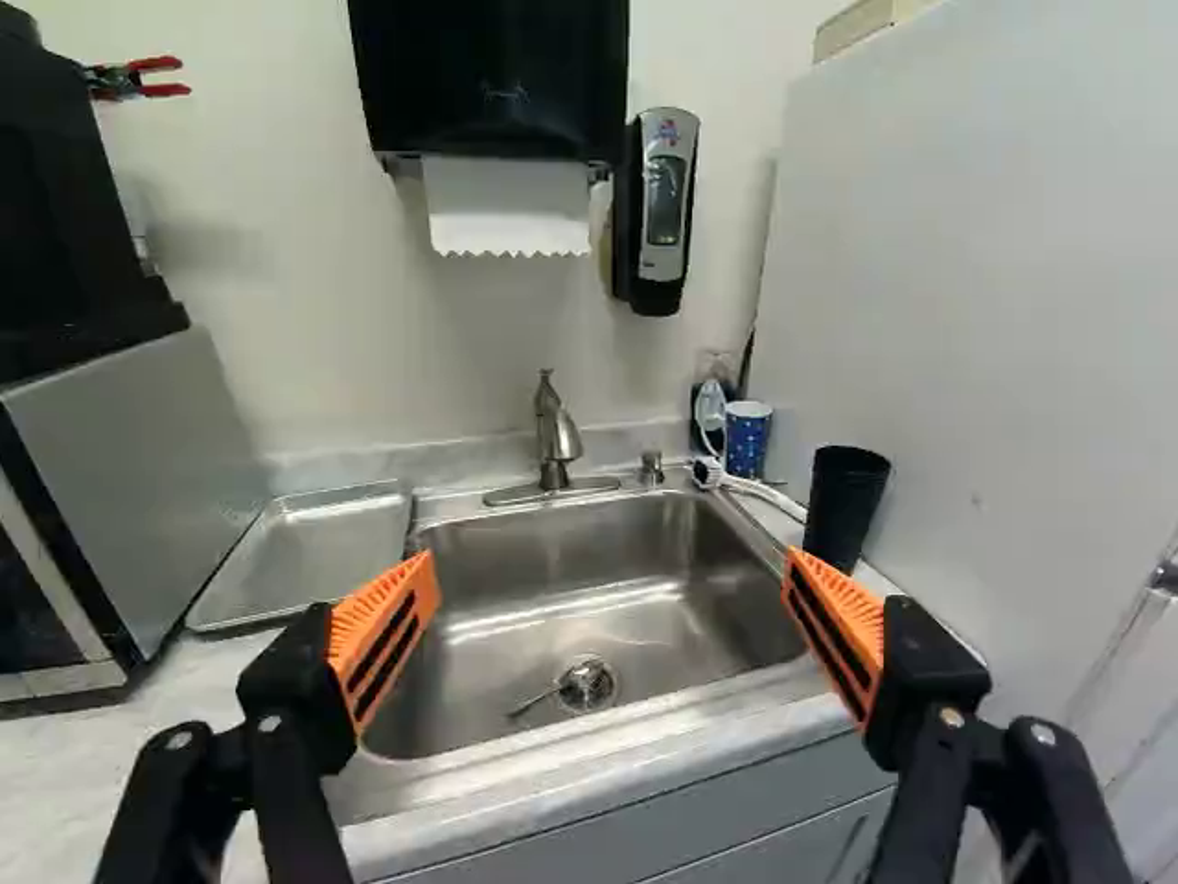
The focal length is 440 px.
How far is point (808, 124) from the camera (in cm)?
67.2
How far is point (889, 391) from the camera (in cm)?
58.0
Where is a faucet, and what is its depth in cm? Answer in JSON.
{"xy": [554, 441], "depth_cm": 58.9}
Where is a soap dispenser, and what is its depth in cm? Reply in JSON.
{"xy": [661, 210], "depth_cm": 69.6}
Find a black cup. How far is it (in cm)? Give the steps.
Position in the image: (847, 507)
Endpoints: (810, 496), (872, 517)
Span in the image = √((872 − 810)² + (517 − 496)²) = 65 px
Actual span ≈ 8.2 cm
Distance from the camera = focal length × actual span ÷ span in the image = 440 × 8.2 ÷ 65 = 55.5 cm
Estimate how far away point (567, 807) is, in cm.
38.8
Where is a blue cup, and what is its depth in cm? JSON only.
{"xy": [746, 441], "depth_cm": 82.6}
